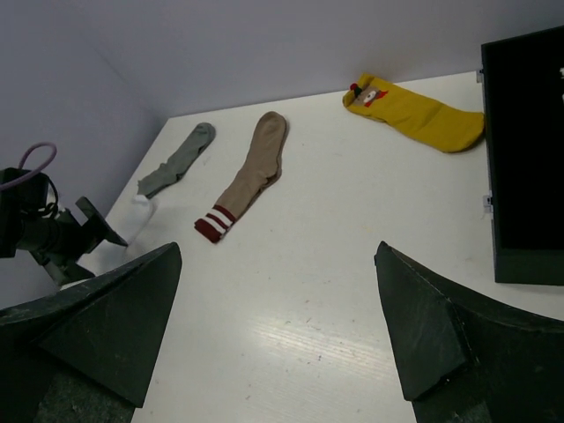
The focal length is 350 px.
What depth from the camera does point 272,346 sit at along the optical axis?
47.4 centimetres

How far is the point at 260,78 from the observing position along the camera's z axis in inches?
30.09

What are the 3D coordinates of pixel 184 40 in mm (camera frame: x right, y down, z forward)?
(-223, -360, 733)

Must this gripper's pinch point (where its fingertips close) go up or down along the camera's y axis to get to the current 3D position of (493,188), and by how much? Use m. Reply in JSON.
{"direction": "up", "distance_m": 0.043}

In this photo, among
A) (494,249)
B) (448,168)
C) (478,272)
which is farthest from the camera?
(448,168)

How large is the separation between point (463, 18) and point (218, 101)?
565mm

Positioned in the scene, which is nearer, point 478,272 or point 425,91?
point 478,272

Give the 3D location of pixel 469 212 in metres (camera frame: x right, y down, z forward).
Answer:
(0.239, 0.004, 0.457)

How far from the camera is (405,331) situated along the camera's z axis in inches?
4.39

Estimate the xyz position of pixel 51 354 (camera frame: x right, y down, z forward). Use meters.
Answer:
(-0.049, 0.030, 0.070)

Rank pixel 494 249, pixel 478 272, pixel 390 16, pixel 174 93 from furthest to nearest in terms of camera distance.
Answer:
1. pixel 174 93
2. pixel 390 16
3. pixel 478 272
4. pixel 494 249

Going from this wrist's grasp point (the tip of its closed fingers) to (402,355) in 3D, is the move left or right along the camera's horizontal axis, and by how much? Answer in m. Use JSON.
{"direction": "right", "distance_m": 0.043}

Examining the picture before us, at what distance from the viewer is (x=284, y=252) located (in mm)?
554

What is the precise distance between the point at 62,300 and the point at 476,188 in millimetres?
499

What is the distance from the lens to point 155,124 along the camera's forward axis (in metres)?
1.018

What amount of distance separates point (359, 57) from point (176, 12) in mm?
370

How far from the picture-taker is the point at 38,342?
67 millimetres

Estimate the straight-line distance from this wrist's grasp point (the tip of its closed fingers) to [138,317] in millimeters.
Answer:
60

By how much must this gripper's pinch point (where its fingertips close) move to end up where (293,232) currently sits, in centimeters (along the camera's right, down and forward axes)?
(1.2, 1.8, 41.9)

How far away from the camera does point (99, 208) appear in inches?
34.59

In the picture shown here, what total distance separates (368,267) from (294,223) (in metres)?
0.153

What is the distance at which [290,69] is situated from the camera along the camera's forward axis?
28.17 inches

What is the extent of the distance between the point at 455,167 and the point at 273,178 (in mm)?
313

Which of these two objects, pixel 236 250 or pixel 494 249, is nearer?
pixel 494 249

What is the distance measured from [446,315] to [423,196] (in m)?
0.449

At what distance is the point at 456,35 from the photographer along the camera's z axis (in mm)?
559
